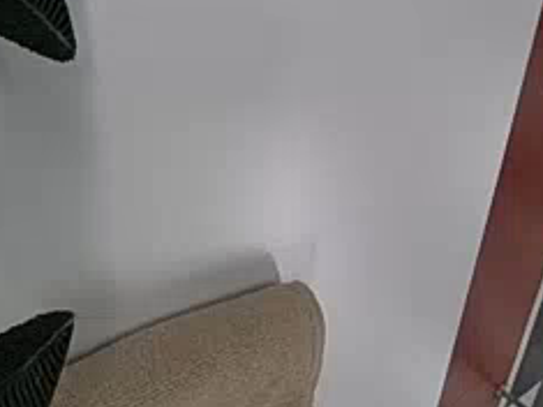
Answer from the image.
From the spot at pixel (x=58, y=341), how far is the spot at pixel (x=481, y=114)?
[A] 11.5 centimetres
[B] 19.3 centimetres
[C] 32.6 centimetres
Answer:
C
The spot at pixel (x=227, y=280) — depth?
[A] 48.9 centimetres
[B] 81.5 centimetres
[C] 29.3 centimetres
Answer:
C
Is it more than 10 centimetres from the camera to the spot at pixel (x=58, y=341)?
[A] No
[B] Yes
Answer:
B
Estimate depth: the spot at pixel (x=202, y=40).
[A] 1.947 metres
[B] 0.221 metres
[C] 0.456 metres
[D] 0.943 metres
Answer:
B
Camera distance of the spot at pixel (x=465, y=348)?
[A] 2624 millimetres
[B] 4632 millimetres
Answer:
A
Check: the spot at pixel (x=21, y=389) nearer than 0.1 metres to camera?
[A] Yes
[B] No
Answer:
B
